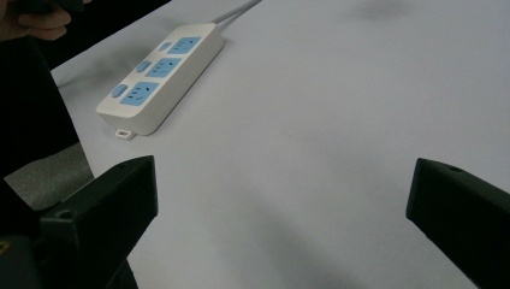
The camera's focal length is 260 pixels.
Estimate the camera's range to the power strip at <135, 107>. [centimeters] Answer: 25.2 cm, roughly.
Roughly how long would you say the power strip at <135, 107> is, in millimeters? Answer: Looks like 166 mm.
